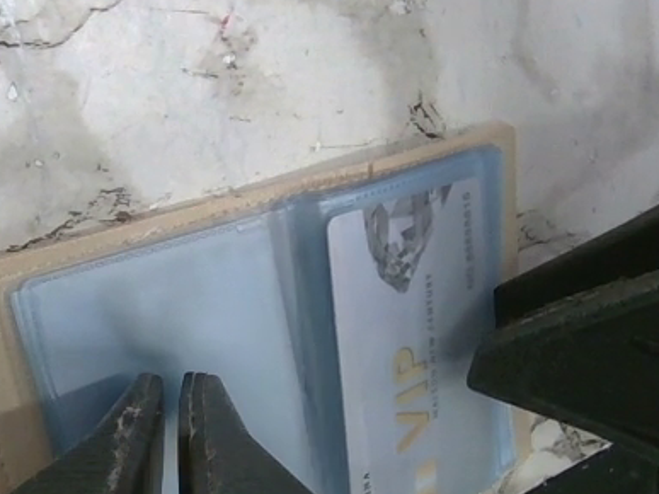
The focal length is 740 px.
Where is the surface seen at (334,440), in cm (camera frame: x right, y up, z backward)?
(0.1, -4.8, -18.4)

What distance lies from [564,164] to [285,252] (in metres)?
0.110

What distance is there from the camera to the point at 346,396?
7.23 inches

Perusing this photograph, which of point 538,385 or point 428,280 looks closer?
point 538,385

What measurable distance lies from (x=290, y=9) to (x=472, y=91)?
63 mm

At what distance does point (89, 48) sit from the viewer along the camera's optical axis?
13.8 centimetres

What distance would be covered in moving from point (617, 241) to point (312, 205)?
0.078 metres

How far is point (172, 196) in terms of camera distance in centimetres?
15.2

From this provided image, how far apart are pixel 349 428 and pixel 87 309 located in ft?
0.255

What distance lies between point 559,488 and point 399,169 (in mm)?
137

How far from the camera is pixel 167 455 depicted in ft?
0.492

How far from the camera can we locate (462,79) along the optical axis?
206 mm

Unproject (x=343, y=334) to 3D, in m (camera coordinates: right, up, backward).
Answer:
(0.003, -0.021, -0.180)

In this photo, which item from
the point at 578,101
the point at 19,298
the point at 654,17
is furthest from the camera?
the point at 654,17

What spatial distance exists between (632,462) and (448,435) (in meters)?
0.116

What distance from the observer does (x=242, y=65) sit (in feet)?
0.527

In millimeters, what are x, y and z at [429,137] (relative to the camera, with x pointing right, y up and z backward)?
(25, 28, -200)

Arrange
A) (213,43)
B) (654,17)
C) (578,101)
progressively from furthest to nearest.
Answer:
(654,17), (578,101), (213,43)

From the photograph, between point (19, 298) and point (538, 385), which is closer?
point (19, 298)

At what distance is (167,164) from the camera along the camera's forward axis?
0.495 feet

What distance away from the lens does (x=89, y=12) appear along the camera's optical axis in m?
0.137

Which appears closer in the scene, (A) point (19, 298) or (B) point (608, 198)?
(A) point (19, 298)

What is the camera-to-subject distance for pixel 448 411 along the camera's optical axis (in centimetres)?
20.9
